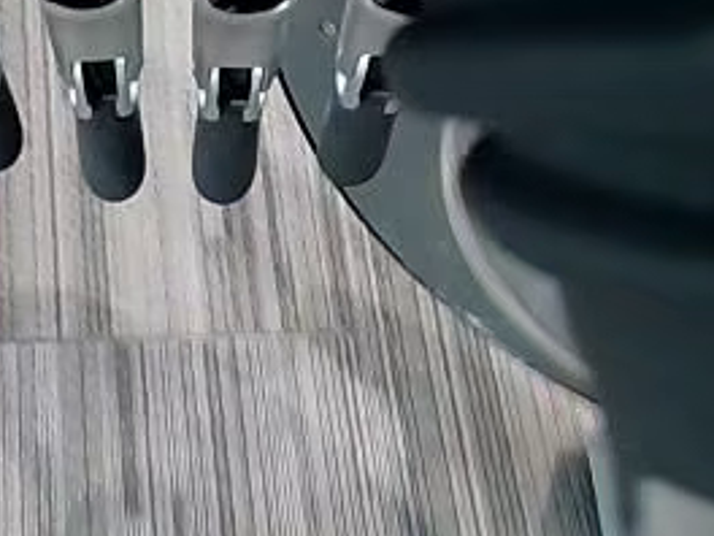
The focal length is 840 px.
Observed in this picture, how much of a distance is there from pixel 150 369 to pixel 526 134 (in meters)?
0.530

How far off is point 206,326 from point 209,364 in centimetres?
2.8

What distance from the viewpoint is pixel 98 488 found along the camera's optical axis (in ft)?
1.731

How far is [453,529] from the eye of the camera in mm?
612

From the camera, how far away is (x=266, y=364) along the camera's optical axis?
60.1cm

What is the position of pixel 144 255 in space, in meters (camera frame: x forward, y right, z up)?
(0.593, -0.153, 0.009)

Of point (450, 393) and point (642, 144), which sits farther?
point (450, 393)

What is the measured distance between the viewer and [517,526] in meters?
0.632

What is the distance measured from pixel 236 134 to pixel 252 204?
47.4cm

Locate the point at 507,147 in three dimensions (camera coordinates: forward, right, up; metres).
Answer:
(0.068, 0.011, 0.009)

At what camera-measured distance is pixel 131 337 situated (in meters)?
0.569

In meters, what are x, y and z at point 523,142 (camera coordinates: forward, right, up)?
(0.066, 0.012, 0.009)

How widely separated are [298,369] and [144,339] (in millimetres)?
114

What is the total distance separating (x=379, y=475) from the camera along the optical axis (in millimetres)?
605

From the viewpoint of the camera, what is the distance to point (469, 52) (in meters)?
0.064

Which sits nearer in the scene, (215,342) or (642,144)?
(642,144)

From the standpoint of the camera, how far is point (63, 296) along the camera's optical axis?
1.839 feet

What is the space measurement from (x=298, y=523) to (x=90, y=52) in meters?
0.482

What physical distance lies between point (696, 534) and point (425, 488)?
50.9 cm

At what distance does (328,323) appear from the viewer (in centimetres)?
63.0
